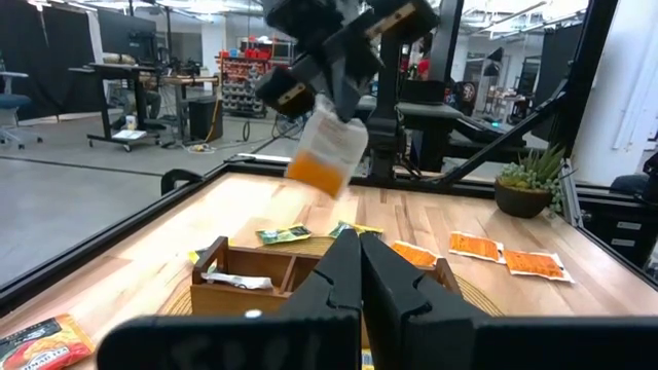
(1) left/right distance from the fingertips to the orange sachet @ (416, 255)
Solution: Right 12.4 cm.
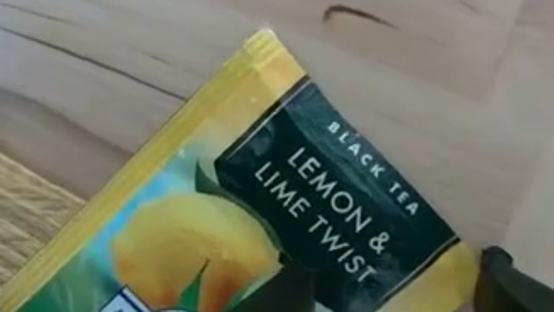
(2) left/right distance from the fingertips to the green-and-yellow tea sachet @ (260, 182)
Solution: Left 2.9 cm.
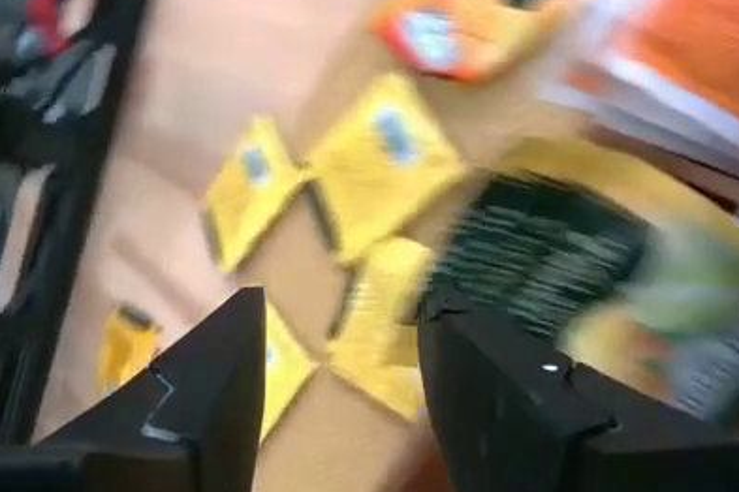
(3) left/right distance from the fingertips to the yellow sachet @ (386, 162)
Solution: Right 2.9 cm.
